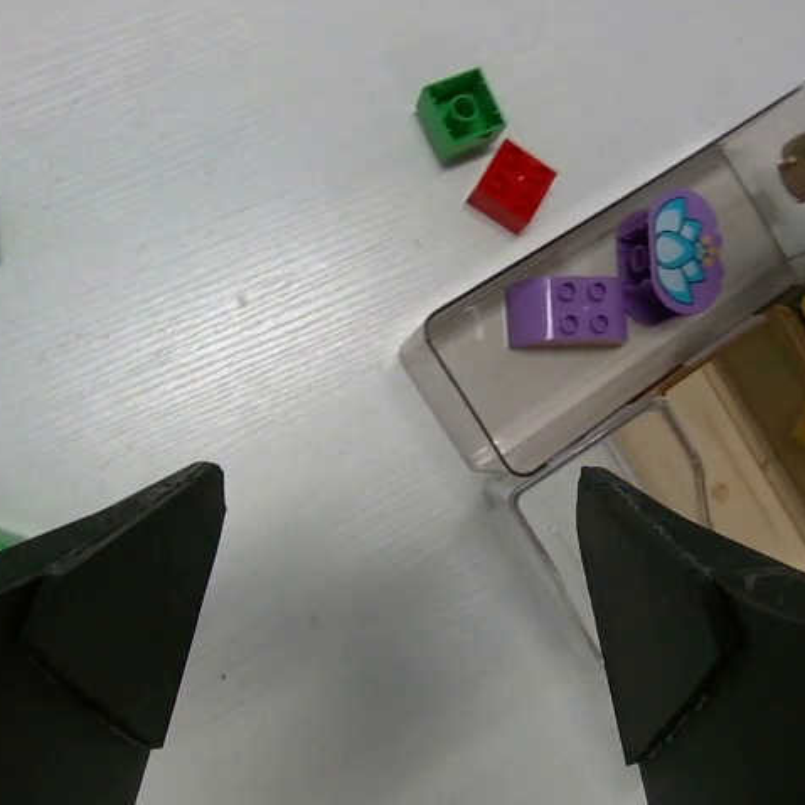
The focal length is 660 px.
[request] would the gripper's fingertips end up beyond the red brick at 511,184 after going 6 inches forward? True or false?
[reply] False.
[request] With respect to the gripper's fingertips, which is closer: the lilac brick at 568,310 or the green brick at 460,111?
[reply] The lilac brick.
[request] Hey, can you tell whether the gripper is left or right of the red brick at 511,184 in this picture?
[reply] Left.
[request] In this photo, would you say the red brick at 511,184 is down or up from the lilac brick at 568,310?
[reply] Up.
